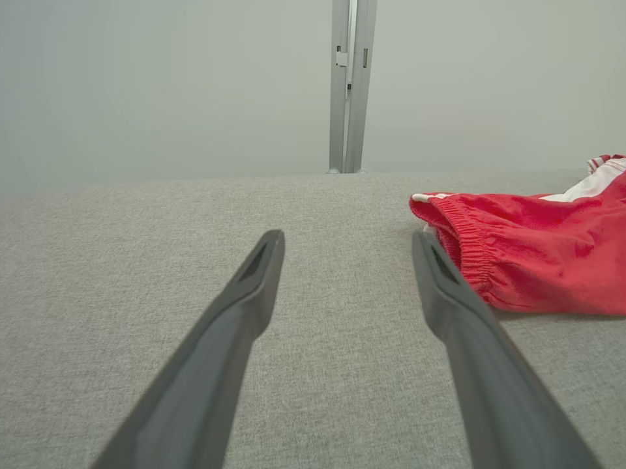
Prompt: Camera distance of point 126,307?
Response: about 238 millimeters

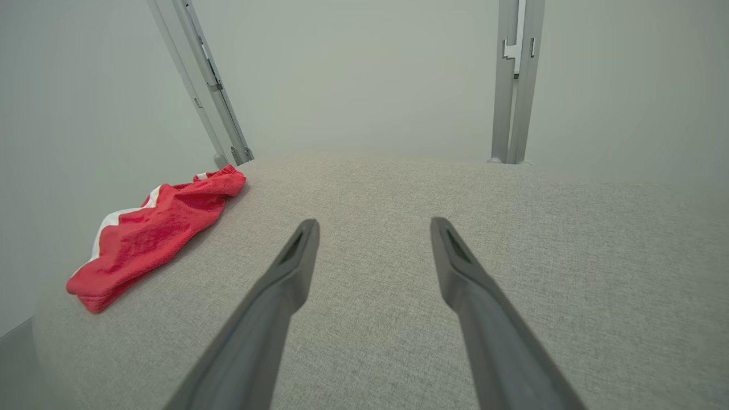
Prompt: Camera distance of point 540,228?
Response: about 269 millimeters

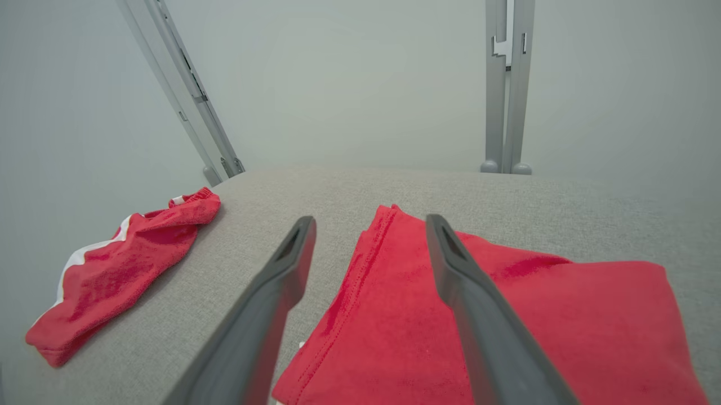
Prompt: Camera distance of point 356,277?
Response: about 212 millimeters

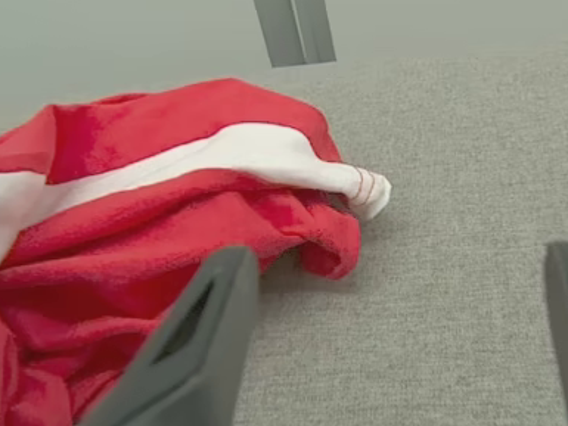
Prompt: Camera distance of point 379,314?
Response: about 257 millimeters

